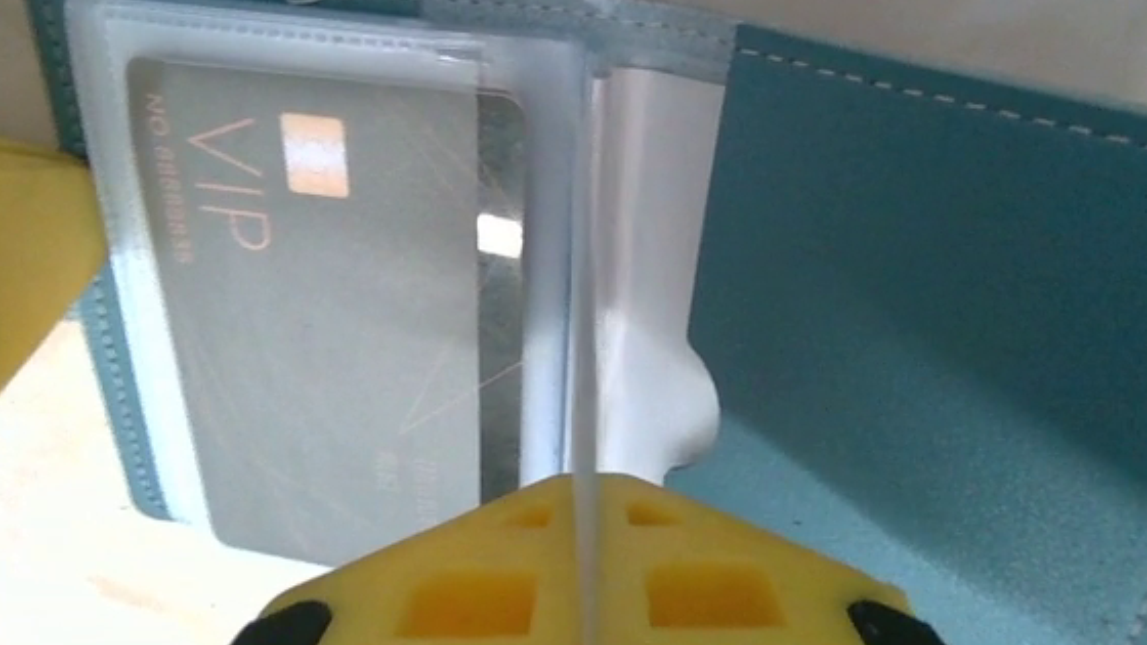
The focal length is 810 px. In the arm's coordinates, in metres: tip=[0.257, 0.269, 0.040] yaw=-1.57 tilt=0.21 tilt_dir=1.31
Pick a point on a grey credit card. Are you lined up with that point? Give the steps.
Grey credit card: pixel (322, 304)
Where the gripper would land: (633, 363)
Error right in the image ~ -0.043 m
Error up in the image ~ 0.012 m
Image right, in the arm's axes = (cos(yaw), sin(yaw)) = (cos(-1.57), sin(-1.57)) = (0.001, -1.000)
Image up, in the arm's axes = (-sin(yaw), cos(yaw)) = (1.000, 0.001)
Move = error right * image right + error up * image up = -0.043 * (0.001, -1.000) + 0.012 * (1.000, 0.001) = (0.012, 0.043) m
New position = tip + move = (0.257, 0.269) + (0.012, 0.043) = (0.269, 0.312) m
Length of the move = sqrt(0.012**2 + 0.043**2) = 0.045 m
Lined up (within 0.02 m)? 0.045 >= 0.02, so no
